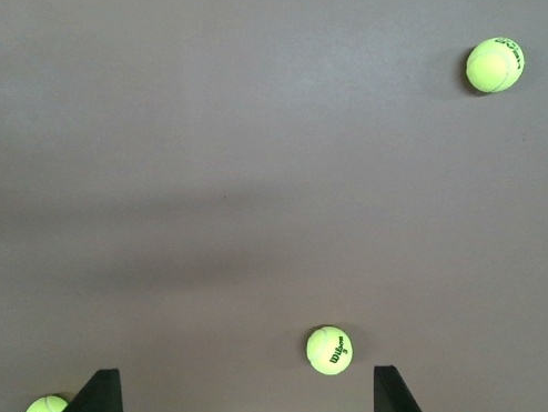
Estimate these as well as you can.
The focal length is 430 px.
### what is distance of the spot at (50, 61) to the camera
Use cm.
60.0 cm

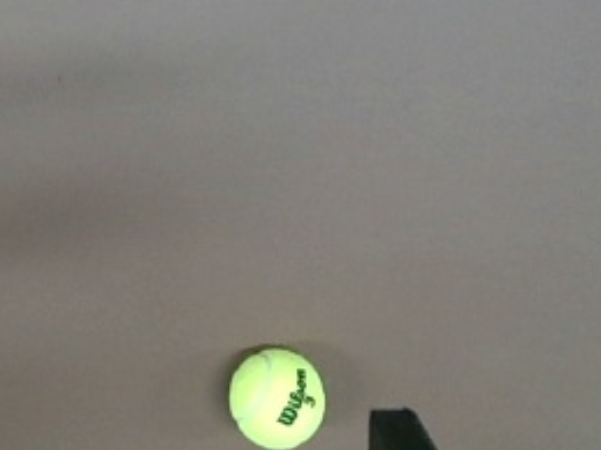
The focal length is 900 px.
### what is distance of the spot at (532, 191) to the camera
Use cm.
67.8 cm

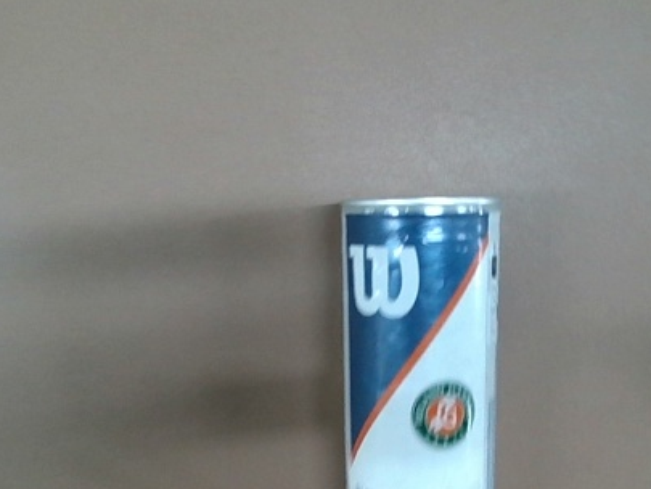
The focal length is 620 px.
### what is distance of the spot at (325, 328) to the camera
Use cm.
33.9 cm

